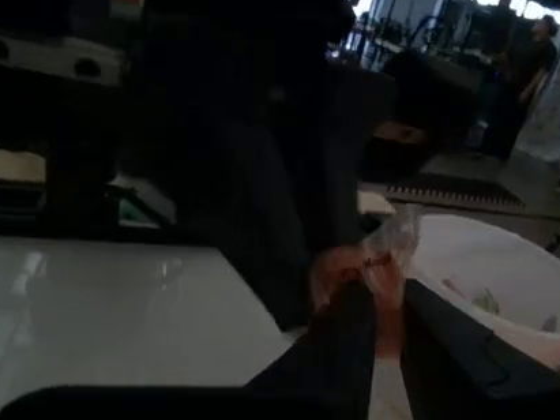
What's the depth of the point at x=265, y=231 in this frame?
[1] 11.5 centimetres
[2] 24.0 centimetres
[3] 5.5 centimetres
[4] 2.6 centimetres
1
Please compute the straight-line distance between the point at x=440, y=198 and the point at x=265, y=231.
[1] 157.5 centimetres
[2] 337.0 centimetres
2
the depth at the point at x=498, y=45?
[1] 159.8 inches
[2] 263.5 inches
1
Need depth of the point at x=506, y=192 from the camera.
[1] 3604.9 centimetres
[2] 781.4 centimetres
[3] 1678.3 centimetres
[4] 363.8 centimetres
4
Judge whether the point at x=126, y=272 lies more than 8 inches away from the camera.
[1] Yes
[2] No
1
